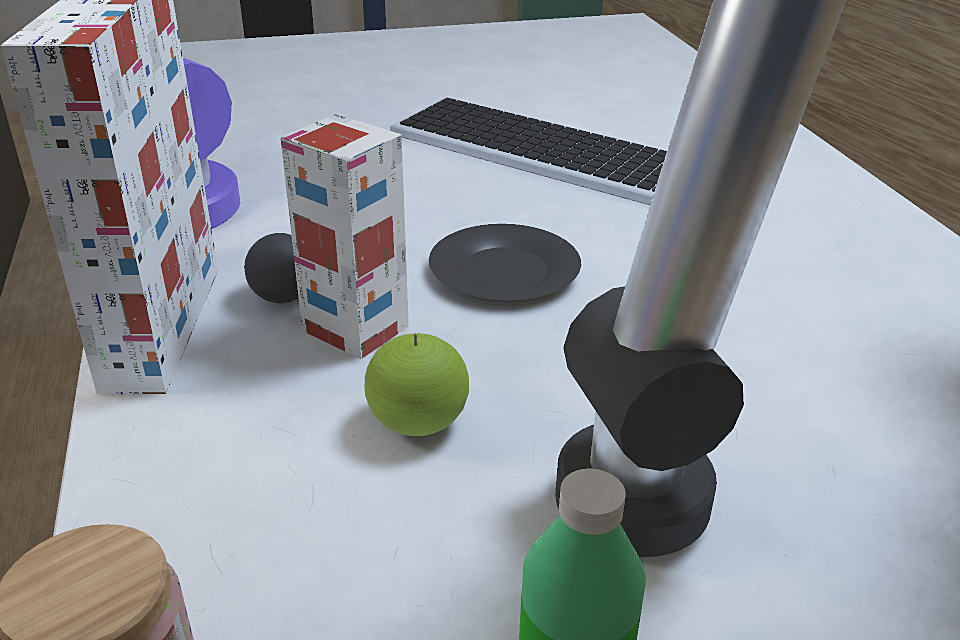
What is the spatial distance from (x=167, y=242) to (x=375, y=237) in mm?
174

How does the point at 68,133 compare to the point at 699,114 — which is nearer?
the point at 699,114

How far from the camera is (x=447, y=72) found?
4.758 feet

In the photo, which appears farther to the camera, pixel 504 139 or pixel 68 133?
pixel 504 139

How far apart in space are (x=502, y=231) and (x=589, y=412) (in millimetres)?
295

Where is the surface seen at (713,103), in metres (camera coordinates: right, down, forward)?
(0.125, -0.116, 0.500)

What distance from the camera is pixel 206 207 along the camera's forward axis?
35.43 inches

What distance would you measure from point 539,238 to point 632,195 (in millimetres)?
161

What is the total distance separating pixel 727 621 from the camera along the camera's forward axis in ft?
1.947

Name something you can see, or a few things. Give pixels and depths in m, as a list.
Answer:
- ball [272, 268]: 0.853 m
- box [118, 180]: 0.669 m

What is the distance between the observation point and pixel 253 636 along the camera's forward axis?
58.0 cm

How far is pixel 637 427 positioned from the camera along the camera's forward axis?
1.875ft

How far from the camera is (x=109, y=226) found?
0.690 m

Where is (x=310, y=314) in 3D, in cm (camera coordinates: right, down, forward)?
(-15.2, -0.5, 83.7)

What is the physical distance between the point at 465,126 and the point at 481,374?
1.701ft

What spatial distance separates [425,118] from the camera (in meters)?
1.247

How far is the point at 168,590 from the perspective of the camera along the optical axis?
43.0cm

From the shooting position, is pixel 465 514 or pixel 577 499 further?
pixel 465 514
